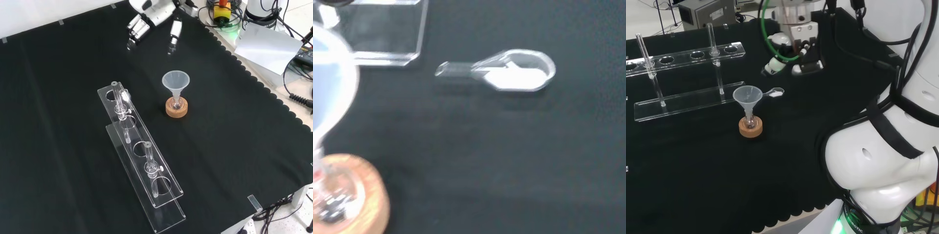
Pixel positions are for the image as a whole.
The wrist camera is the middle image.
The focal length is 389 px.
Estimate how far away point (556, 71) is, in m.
0.375
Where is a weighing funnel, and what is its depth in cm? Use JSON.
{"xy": [513, 71], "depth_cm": 36.6}
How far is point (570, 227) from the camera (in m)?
0.297
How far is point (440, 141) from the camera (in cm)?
34.5
